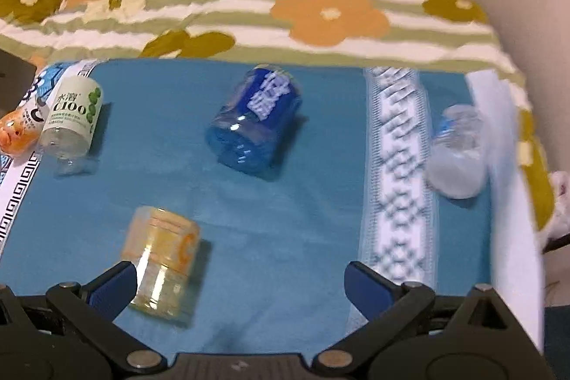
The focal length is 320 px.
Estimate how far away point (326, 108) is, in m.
0.35
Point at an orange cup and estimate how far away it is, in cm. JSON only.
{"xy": [15, 131], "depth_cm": 34.6}
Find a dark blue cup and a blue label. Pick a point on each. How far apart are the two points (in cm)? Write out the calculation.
Dark blue cup: at (256, 120), depth ≈ 28.4 cm
Blue label: at (456, 150), depth ≈ 23.9 cm
Difference in the image plane ≈ 18.0 cm
Depth difference = 28.4 - 23.9 = 4.5 cm
Straight-line distance = √(difference in the image plane² + depth difference²) = √(18.0² + 4.5²) = 18.6 cm
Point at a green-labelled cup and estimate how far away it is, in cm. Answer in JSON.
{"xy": [72, 120], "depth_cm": 33.0}
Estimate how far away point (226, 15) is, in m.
0.75
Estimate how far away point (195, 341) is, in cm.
26.7
